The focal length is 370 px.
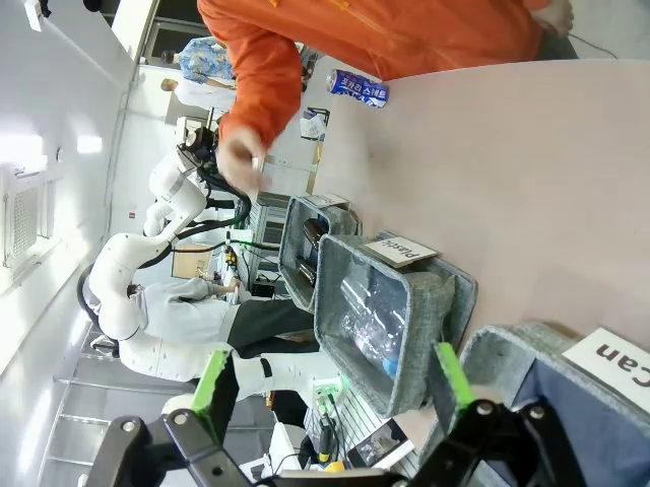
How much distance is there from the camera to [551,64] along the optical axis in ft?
1.16

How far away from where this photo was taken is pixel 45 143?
249.2 centimetres

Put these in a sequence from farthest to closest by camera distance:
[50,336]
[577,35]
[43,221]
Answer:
1. [50,336]
2. [43,221]
3. [577,35]

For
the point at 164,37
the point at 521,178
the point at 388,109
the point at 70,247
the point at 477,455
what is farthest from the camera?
the point at 164,37

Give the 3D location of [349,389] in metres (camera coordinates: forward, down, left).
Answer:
(0.997, 0.395, -0.069)

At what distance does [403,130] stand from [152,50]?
18.459 feet

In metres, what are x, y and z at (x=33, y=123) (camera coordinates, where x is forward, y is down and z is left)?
(2.178, -1.060, 2.413)

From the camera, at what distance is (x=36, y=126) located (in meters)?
2.25

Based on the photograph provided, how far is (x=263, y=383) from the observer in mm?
990

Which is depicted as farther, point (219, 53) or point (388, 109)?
point (219, 53)

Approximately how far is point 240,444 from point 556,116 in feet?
14.10

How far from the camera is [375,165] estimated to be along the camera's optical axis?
75.3 cm

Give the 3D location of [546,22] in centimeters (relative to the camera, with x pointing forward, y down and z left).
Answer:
(51.7, -44.7, -43.2)

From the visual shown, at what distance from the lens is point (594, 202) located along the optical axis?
0.31m

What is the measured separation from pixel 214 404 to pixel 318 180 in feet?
3.19

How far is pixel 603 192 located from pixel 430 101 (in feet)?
1.22

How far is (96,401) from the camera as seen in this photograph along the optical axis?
322.1 cm

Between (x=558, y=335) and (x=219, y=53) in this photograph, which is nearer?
(x=558, y=335)

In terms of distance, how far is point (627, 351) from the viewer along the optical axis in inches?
9.45

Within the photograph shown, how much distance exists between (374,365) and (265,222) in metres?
1.82

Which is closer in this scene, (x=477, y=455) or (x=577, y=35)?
(x=477, y=455)

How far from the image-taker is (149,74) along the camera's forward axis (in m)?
4.70

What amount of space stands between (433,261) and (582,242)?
242 millimetres
